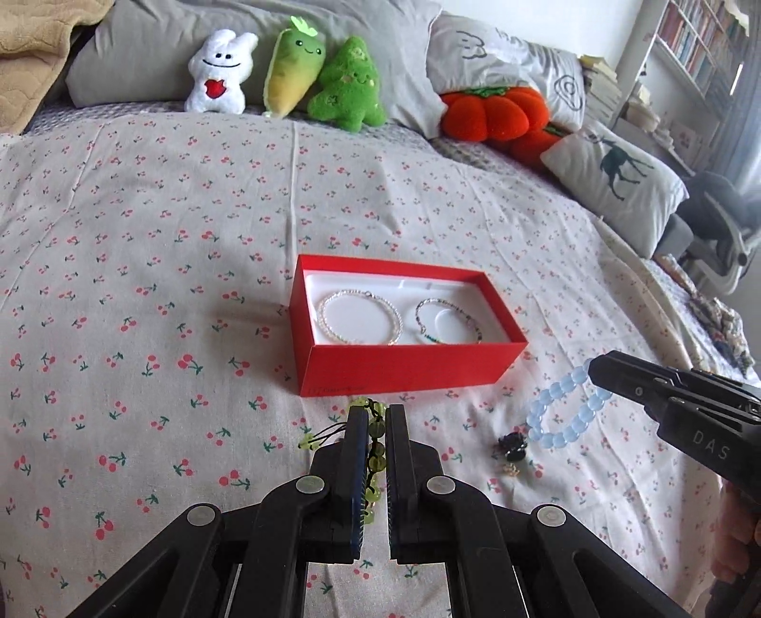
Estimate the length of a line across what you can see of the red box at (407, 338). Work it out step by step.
True span ≈ 11.0 cm
Edges: (405, 262), (410, 390)
Apparent span = √((410 - 405)² + (390 - 262)²) = 128 px
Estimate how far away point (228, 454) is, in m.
0.192
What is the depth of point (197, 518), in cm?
6.2
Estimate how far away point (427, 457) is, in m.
0.091
